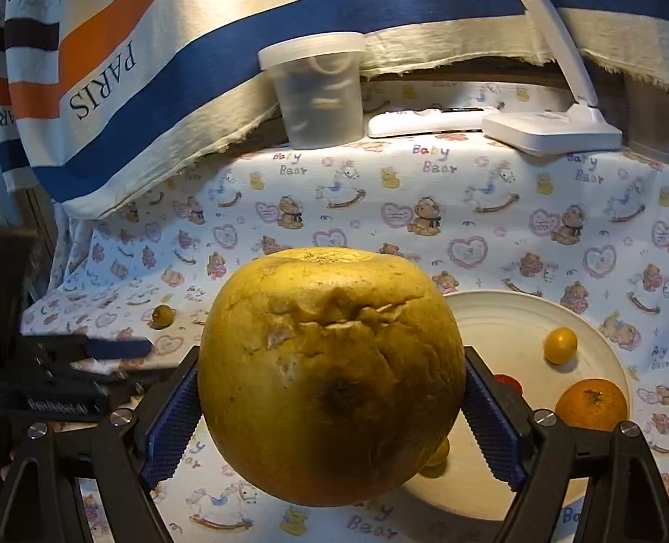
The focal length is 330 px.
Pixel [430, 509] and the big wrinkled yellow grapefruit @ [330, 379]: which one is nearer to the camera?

big wrinkled yellow grapefruit @ [330, 379]

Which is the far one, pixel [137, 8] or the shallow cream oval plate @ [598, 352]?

pixel [137, 8]

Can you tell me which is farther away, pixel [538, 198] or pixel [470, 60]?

pixel [470, 60]

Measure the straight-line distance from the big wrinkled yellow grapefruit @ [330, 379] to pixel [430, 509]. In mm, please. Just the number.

139

